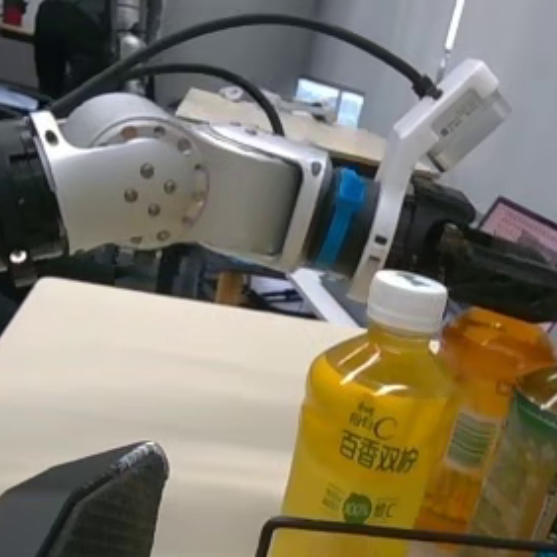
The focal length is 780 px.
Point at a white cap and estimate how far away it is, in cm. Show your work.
Location: (403, 301)
Edge pixels: (370, 296), (444, 308)
Span in the image = sqrt((444 - 370)^2 + (308 - 296)^2) = 75 px
Actual span: about 2.9 cm
Depth = focal length * actual span / span in the image = 780 * 2.9 / 75 = 30.2 cm
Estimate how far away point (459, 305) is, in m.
0.397
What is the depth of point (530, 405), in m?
0.333
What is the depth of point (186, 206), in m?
0.339
